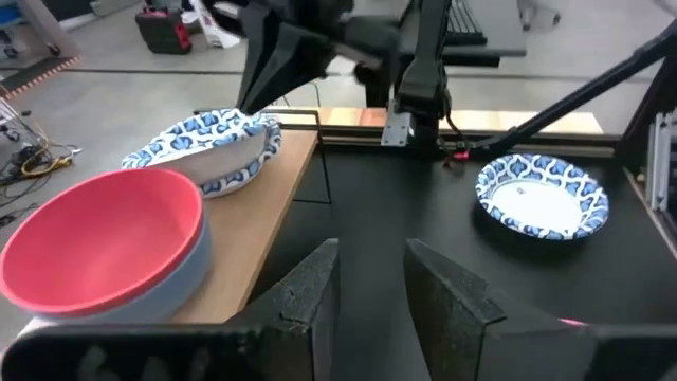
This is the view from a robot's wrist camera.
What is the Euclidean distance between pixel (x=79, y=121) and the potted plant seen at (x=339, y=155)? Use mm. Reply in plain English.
I'd need a view that shows the potted plant, and this one doesn't.
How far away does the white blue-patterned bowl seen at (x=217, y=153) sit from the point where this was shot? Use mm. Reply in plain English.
Around 357mm.
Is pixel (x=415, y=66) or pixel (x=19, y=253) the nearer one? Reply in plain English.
pixel (x=19, y=253)
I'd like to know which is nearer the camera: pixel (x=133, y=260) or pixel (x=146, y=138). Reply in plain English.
Pixel (x=133, y=260) sits closer.
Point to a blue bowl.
(x=186, y=277)
